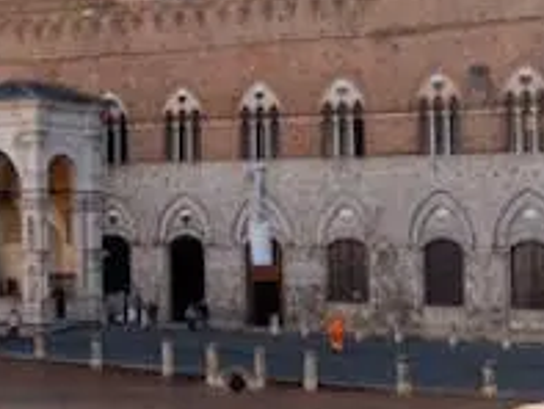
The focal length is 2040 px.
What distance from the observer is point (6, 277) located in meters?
52.5

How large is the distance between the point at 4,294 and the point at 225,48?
8.54 metres

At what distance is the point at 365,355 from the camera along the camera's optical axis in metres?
42.6

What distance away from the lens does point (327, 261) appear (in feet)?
159

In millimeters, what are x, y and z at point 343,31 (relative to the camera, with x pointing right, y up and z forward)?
(1467, 3903, 47856)

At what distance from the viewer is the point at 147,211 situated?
5111 cm

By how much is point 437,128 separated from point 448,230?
2254 mm

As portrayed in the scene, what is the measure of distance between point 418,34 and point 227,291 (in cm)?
771

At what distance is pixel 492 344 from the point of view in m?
45.5

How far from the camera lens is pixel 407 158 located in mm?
47110

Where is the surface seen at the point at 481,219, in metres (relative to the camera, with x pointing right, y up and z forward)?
(4.24, -0.32, 46.08)

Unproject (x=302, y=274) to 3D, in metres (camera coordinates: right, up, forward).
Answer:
(0.56, -1.62, 48.65)

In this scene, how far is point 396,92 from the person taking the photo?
155ft

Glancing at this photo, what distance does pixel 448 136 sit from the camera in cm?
4667

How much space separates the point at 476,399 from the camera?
3474 cm
